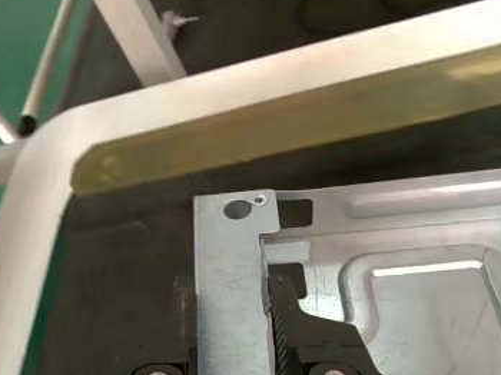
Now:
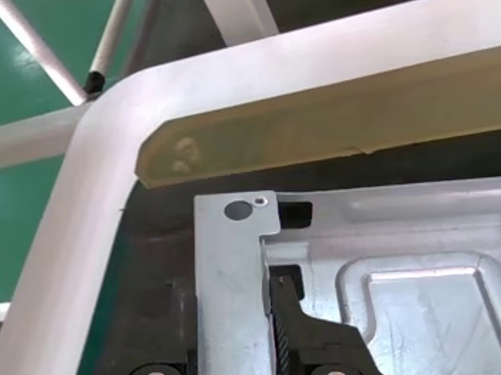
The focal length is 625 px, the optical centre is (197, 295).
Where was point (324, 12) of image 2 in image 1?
[234, 60]
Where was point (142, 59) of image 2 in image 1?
[72, 100]
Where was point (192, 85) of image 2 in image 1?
[116, 118]
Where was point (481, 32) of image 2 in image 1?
[331, 73]
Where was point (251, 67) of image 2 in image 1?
[165, 102]
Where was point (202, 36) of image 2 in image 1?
[121, 81]
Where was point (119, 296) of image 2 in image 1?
[62, 279]
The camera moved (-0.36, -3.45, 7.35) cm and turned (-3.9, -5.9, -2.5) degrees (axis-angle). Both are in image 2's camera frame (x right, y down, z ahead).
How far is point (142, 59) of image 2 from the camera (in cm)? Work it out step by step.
Match in image 1: (72, 100)
Lens distortion: small
Corrected for the turn = (72, 100) rotated by (3.9, 5.9, 2.5) degrees = (145, 51)
Shift in y = 51 − 59 = -8 px, too small to triangulate
Depth by eye ≈ 111.1 cm
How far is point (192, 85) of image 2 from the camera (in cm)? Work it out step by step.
Match in image 1: (116, 118)
Lens distortion: small
Corrected for the turn = (116, 118) rotated by (3.9, 5.9, 2.5) degrees = (189, 71)
Shift in y = 71 − 85 = -14 px
Pixels from centre = 71 − 295 = -224 px
Depth = (focal length × move down − pixels from centre × move ahead) ÷ shift = (625 × (-3.45) − (-224) × 7.35) ÷ (-14) = (-2156.25 − (-1646.4)) ÷ (-14) = -509.85 ÷ (-14) = 36.4 cm
